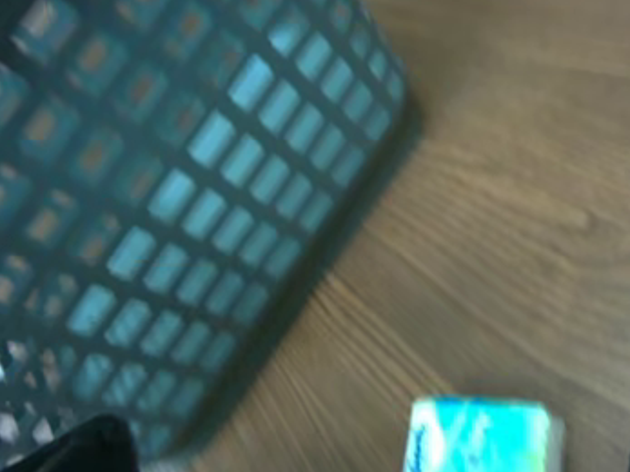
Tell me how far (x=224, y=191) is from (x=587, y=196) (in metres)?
0.203

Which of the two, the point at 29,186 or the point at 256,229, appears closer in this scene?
the point at 29,186

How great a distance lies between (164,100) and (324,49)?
95 mm

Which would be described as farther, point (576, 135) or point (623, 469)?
point (576, 135)

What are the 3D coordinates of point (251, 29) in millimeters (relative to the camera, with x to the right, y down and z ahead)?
(-31, -104, 301)

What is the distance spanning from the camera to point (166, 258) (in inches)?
13.18

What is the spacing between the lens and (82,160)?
28.3 centimetres

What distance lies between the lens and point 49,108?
0.265 meters

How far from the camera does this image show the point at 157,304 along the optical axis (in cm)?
34.6

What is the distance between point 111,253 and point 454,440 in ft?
0.641

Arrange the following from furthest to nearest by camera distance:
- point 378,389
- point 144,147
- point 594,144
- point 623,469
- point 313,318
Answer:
point 313,318
point 378,389
point 594,144
point 144,147
point 623,469

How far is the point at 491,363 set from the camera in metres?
0.314

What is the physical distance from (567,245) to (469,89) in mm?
152

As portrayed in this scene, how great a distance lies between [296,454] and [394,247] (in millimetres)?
147

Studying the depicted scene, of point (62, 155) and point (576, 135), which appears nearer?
point (62, 155)

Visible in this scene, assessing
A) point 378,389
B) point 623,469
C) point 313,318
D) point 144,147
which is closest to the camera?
point 623,469

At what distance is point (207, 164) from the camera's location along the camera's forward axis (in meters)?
0.321

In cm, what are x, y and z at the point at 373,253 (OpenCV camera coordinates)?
(4.1, 1.2, 40.7)

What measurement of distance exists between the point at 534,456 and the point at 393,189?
0.714 feet

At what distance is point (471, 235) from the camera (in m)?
0.359

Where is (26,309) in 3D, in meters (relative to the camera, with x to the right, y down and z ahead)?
(-0.137, 0.035, 0.301)

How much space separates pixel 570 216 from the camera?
318 mm

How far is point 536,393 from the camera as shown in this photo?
0.290 meters
